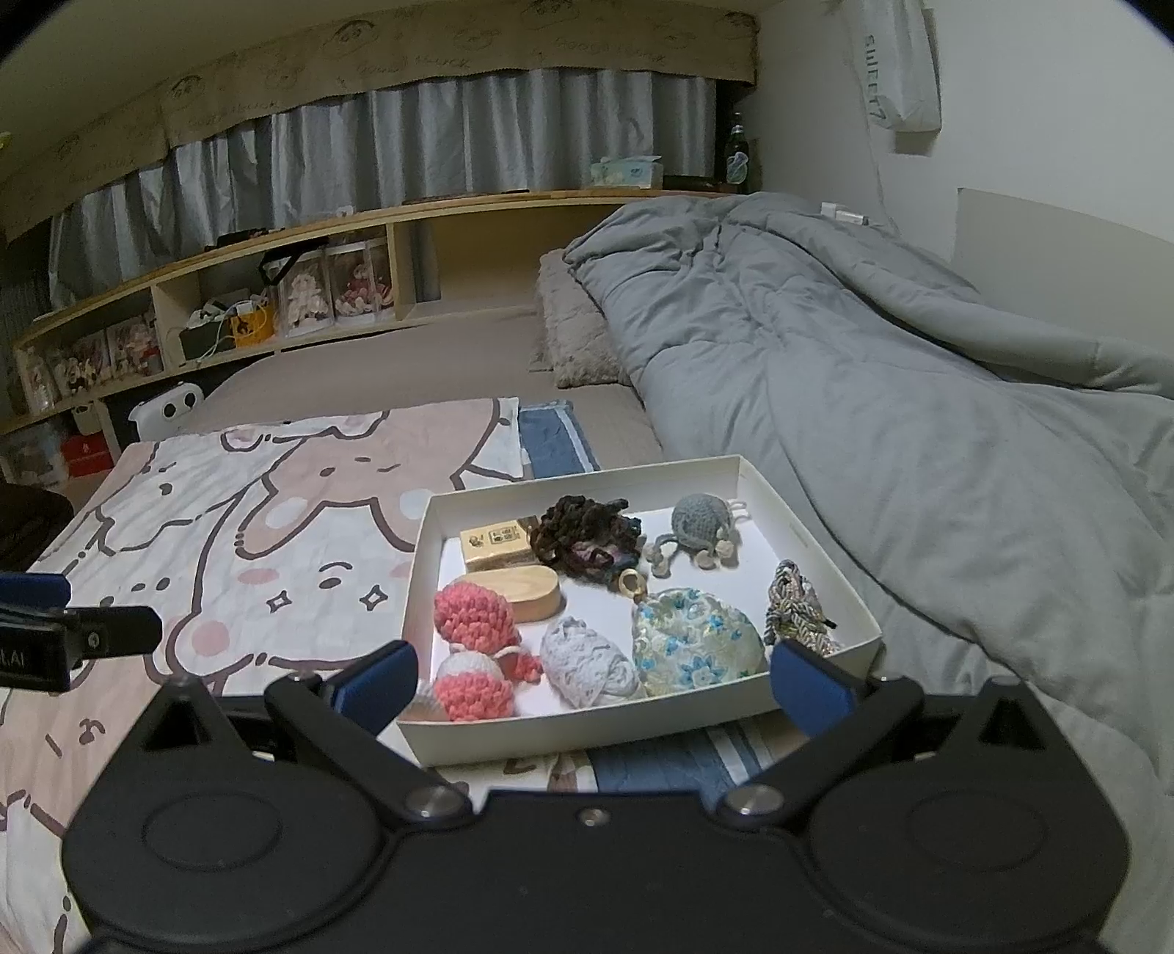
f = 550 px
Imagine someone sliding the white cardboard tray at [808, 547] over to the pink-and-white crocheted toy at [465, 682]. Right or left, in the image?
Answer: left
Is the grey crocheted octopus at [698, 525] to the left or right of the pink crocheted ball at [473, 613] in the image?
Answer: right
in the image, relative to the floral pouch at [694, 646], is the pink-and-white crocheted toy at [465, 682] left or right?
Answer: left
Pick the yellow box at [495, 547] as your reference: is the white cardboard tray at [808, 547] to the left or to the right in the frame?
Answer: right
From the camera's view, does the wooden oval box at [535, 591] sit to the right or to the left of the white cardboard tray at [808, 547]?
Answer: left
